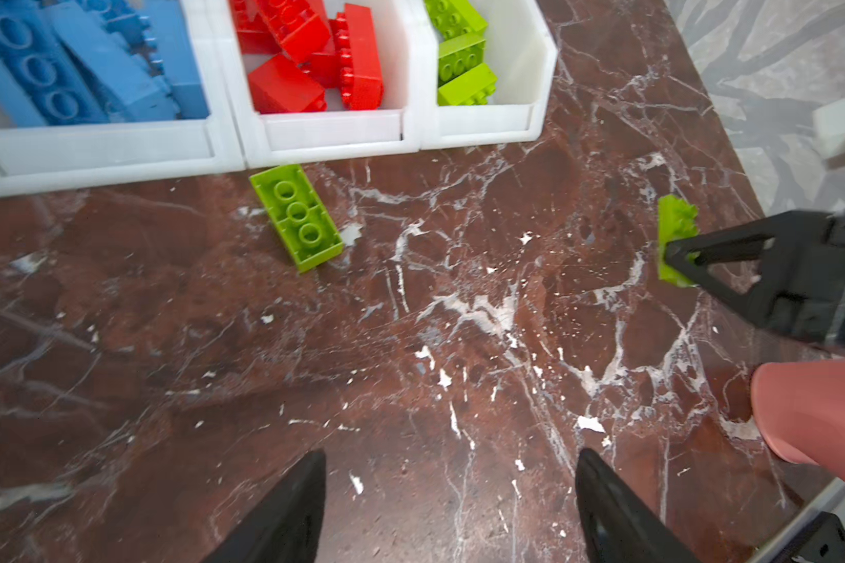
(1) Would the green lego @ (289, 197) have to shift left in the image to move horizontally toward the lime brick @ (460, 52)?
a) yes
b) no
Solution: b) no
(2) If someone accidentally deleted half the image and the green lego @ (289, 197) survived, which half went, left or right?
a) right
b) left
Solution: a) right
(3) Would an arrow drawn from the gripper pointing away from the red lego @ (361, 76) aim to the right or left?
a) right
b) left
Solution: a) right
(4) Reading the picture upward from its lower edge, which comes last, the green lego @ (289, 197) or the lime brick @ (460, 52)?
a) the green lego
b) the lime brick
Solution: b) the lime brick
